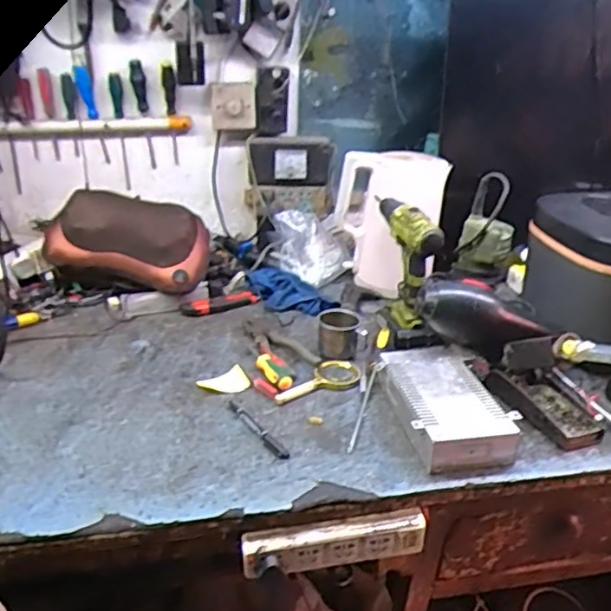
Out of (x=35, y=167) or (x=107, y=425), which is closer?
(x=107, y=425)

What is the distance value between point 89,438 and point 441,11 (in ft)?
3.635

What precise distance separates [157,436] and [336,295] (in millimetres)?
508

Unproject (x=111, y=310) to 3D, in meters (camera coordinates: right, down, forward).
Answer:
(-0.341, 0.009, 1.098)

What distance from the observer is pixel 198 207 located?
4.418 feet

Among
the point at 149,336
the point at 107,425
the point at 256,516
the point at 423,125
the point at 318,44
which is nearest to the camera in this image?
the point at 256,516

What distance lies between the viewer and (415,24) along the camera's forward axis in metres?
1.317

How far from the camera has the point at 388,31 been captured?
1.283 metres

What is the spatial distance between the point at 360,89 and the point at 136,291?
65.4 cm

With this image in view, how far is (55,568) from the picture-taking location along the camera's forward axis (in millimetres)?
681

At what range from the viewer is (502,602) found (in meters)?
1.327

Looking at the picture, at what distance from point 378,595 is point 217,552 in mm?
550

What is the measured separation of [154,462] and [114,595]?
188 mm

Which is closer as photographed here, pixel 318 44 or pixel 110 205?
pixel 110 205

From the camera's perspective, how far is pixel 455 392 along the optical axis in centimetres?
85.5

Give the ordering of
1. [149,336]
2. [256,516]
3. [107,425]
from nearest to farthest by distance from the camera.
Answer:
1. [256,516]
2. [107,425]
3. [149,336]

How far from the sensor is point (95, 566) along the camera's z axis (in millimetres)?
699

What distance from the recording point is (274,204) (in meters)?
1.349

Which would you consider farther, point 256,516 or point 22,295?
point 22,295

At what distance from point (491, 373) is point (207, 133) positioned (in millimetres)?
695

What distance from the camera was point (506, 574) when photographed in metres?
0.871

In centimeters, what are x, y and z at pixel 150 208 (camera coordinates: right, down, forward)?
(-27.6, -17.3, 111.2)

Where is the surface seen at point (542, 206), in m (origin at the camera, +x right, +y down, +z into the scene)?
(0.413, -0.172, 1.075)
